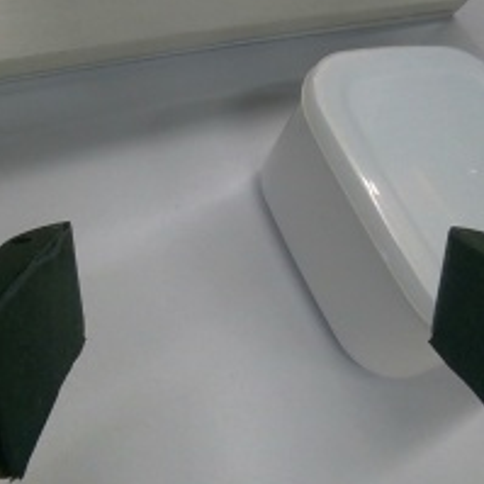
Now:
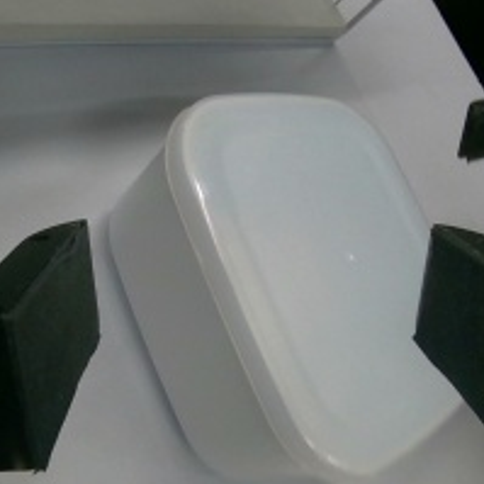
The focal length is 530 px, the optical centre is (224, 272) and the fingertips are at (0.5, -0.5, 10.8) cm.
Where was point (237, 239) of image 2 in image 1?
[367, 159]
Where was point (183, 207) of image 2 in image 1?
[323, 142]
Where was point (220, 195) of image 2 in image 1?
[350, 125]
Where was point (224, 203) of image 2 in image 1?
[354, 131]
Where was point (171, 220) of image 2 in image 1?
[311, 154]
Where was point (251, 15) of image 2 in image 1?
[368, 1]
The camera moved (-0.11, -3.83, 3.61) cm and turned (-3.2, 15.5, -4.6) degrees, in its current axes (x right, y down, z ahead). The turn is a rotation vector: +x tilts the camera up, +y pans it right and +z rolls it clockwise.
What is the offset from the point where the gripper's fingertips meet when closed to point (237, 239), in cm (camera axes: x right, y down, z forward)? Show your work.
Match in image 1: (367, 159)
Lens distortion: small
With the camera's turn undone = (367, 159) rotated by (3.2, -15.5, 4.6) degrees = (231, 138)
Parallax in y = 138 - 239 = -101 px
Pixels from centre = 138 - 272 = -134 px
Depth = (focal length · move down - pixels from centre · move ahead) / parallax = (530 · (-3.83) - (-134) · 3.61) / (-101) = (-2029.9 - (-483.74)) / (-101) = -1546.16 / (-101) = 15.3 cm
Right of the camera = (x - centre x) · depth / focal length = (237 - 224) · 15.3 / 530 = 0.4 cm
Down from the camera = (y - centre y) · depth / focal length = (239 - 272) · 15.3 / 530 = -1.0 cm
From the fingertips = (right, down, depth) - fingertips = (0.4, -1.0, 15.3) - (0.5, -0.5, 10.8) = (-0.1, -0.5, 4.5) cm
Between the fingers? no
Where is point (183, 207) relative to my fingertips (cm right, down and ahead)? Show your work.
Match in image 1: (323, 142)
Lens distortion: small
With the camera's turn undone = (323, 142) rotated by (3.2, -15.5, 4.6) degrees = (190, 115)
Parallax in y = 115 - 207 = -92 px
Pixels from centre = 115 - 272 = -157 px
Depth = (focal length · move down - pixels from centre · move ahead) / parallax = (530 · (-3.83) - (-157) · 3.61) / (-92) = (-2029.9 - (-566.77)) / (-92) = -1463.13 / (-92) = 15.9 cm
Right of the camera = (x - centre x) · depth / focal length = (183 - 224) · 15.9 / 530 = -1.2 cm
Down from the camera = (y - centre y) · depth / focal length = (207 - 272) · 15.9 / 530 = -1.9 cm
From the fingertips = (right, down, depth) - fingertips = (-1.2, -1.9, 15.9) - (0.5, -0.5, 10.8) = (-1.7, -1.4, 5.1) cm
Between the fingers? no
